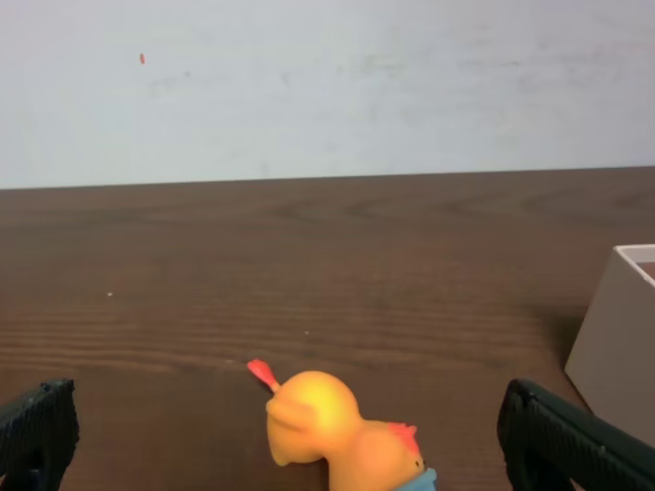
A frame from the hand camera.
Operator: Along the direction of approach, how far does the orange duck toy lie ahead of the tips?
Robot: ~9.3 cm
Operator: Does the orange duck toy lie left or right of the jaws?
Robot: Right
